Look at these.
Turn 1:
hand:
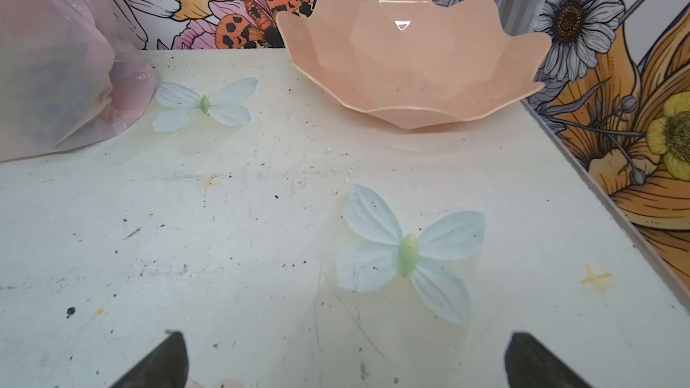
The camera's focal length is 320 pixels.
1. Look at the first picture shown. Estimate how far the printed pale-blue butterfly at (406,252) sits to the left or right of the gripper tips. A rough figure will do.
The horizontal offset in the image from the tool tip to the printed pale-blue butterfly at (406,252) is 42 mm right.
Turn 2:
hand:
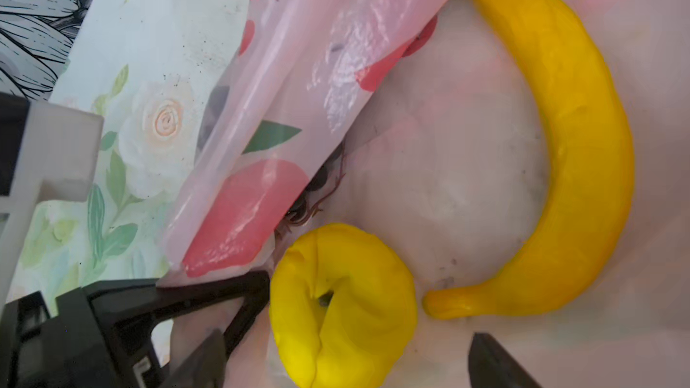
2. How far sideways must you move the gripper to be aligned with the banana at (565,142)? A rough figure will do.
Measured sideways from the fingers, the position of the banana at (565,142) is 90 mm right.
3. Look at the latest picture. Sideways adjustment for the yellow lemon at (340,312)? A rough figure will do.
The sideways correction needed to align the end effector with the yellow lemon at (340,312) is 2 mm left.
